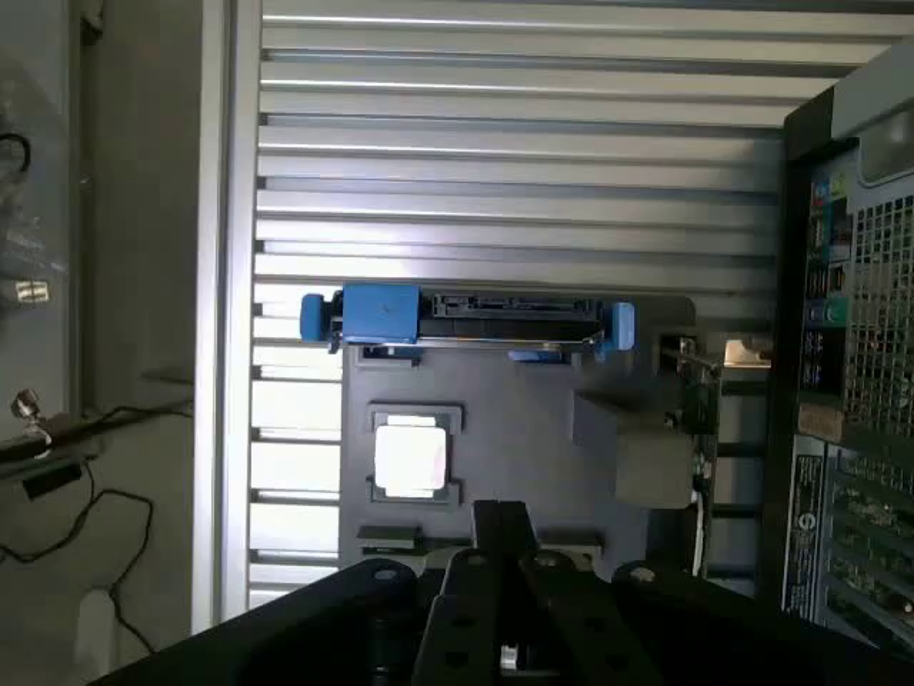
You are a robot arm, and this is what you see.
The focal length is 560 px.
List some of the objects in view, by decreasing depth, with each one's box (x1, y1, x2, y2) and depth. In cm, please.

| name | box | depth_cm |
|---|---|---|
| black cable | [0, 463, 156, 655] | 122.5 |
| metal bracket | [366, 476, 463, 509] | 33.9 |
| metal bracket | [366, 403, 463, 434] | 33.6 |
| white square chip | [374, 424, 447, 497] | 33.5 |

